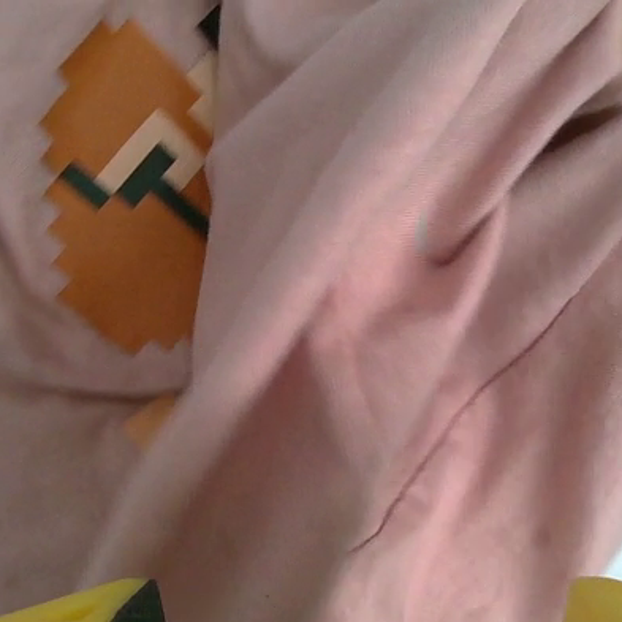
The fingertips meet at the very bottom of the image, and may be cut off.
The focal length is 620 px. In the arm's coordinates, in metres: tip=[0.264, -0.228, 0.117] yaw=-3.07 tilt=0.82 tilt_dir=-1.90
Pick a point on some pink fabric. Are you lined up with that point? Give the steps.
Pink fabric: at (405, 372)
Spot straight below the gripper: (242, 590)
Gap right in the image ≈ 0.016 m
Gap up in the image ≈ 0.043 m
Image right, in the arm's axes = (cos(yaw), sin(yaw)) = (cos(-3.07), sin(-3.07)) = (-0.997, -0.072)
Image up, in the arm's axes = (-sin(yaw), cos(yaw)) = (0.072, -0.997)
Move = gap right * image right + gap up * image up = 0.016 * (-0.997, -0.072) + 0.043 * (0.072, -0.997) = (-0.013, -0.044) m
Goal = tip + move = (0.264, -0.228) + (-0.013, -0.044) = (0.251, -0.272) m
Length of the move = sqrt((-0.013)^2 + (-0.044)^2) = 0.046 m
Lined up (within 0.02 m)? 0.046 >= 0.02, so no
